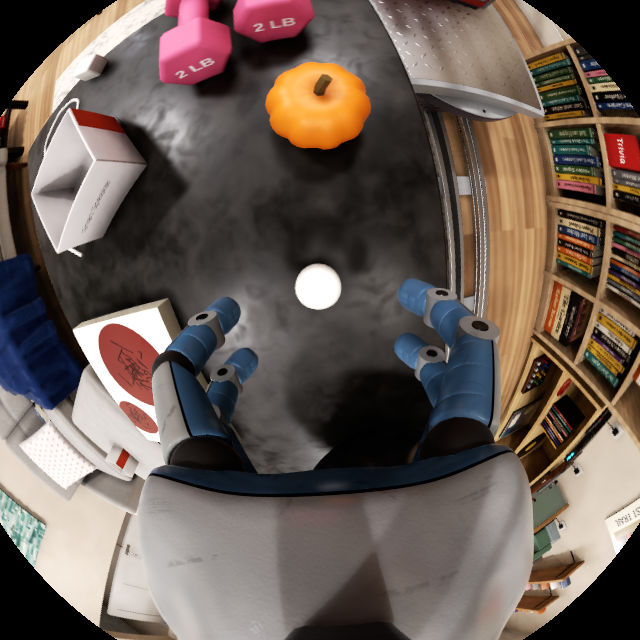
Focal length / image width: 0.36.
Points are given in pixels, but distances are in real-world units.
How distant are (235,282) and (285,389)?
0.141 metres

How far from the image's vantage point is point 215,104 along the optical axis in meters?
0.120

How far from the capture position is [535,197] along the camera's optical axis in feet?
1.650

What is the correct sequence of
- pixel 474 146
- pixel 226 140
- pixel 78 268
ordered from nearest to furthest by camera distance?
pixel 226 140 < pixel 78 268 < pixel 474 146

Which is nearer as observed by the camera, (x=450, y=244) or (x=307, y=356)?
(x=307, y=356)

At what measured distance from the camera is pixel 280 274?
7.88 inches

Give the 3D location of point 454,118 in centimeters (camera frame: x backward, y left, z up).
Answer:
(-41.2, -40.9, 61.2)

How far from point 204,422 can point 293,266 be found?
0.166m

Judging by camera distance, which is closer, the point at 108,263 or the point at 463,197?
the point at 108,263

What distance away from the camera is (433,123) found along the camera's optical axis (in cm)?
41.6

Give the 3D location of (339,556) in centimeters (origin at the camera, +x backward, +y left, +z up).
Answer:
(-1.7, -0.2, -2.9)

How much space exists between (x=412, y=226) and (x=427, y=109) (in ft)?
1.693

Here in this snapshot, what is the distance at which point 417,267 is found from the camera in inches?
7.82

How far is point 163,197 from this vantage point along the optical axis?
158 millimetres

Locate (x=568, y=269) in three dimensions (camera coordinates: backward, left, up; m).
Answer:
(-0.577, -1.142, 0.232)

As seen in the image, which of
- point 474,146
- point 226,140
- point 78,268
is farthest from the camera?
point 474,146

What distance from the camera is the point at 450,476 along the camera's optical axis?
0.027 metres

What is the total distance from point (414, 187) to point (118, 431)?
87.3 centimetres

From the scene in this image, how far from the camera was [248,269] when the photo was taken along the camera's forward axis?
19.7cm

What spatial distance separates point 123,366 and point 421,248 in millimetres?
381

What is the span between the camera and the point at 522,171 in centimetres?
46.4

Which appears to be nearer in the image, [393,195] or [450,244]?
[393,195]

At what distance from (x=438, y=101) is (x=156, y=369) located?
0.562m
